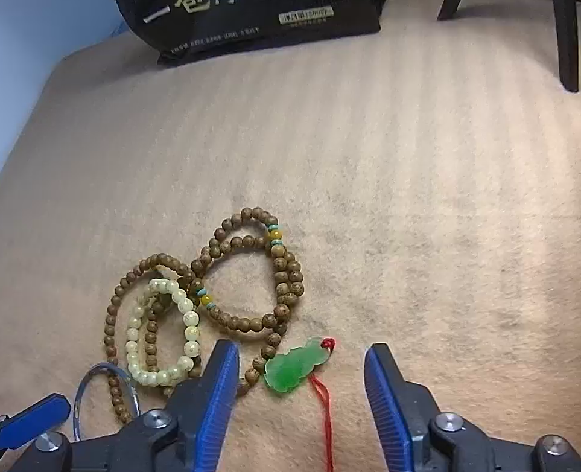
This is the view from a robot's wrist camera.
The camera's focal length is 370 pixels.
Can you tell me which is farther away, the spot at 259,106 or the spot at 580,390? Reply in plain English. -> The spot at 259,106 is deeper.
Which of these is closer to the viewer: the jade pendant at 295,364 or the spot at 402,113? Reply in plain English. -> It looks like the jade pendant at 295,364 is nearer.
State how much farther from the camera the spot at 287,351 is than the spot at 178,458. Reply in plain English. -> By about 3.9 inches.
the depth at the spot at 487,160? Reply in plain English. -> About 6.8 inches.
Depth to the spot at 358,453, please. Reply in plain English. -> I'd estimate 5.1 inches.
